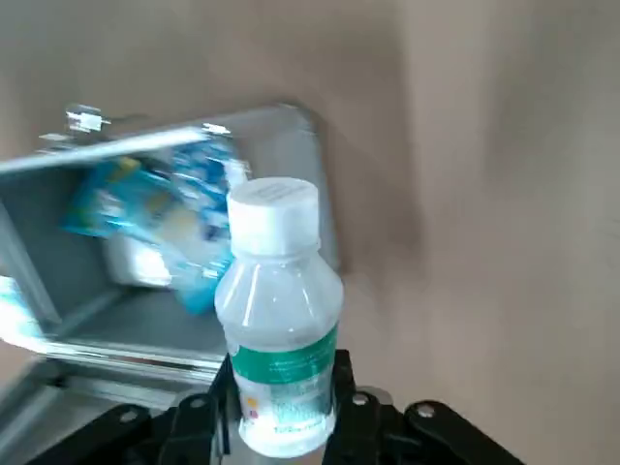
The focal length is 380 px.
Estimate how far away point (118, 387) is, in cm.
33.2
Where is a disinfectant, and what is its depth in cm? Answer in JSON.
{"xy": [277, 314], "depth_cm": 11.3}
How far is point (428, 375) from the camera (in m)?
0.349
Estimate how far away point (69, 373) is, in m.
0.360
